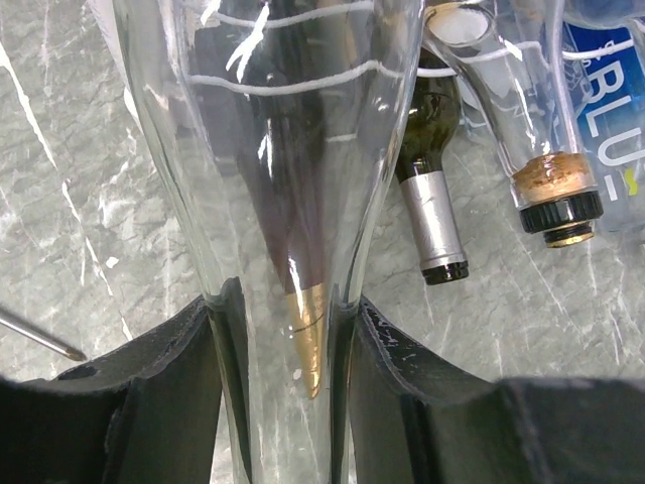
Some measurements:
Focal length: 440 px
Seen from the camera, of the surface at column 569, row 174 and the surface at column 39, row 300 the further one is the surface at column 39, row 300.
The scene depth at the surface at column 92, row 199 is 28.6 cm.
The camera's distance to the surface at column 460, row 256 comes out to 26.6 cm.
